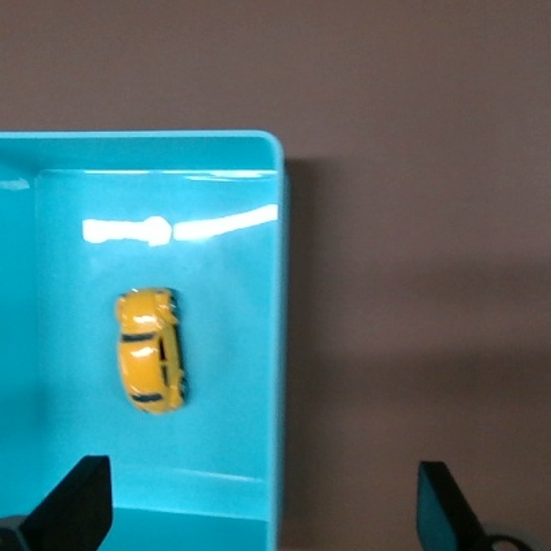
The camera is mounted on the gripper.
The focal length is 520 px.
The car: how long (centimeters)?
About 10.2 centimeters

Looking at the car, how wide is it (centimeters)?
About 4.8 centimeters

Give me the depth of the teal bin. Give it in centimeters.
About 45.0 centimeters

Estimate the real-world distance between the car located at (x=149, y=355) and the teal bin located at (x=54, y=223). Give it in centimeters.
About 14.8 centimeters

